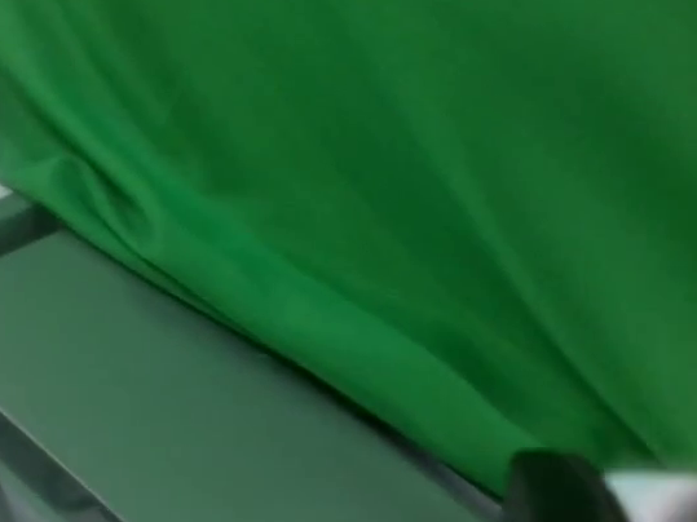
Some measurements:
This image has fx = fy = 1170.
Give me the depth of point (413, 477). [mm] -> It's about 328 mm away.
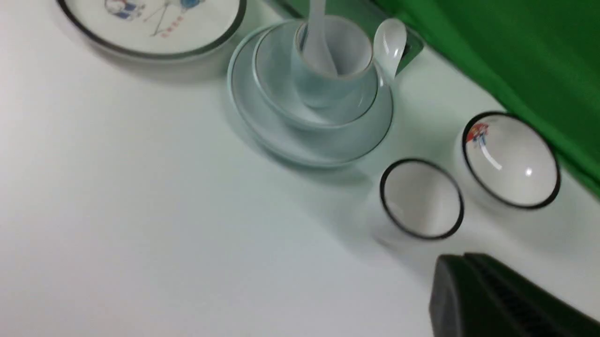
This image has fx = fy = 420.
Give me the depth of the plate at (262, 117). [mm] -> It's about 420 mm away.
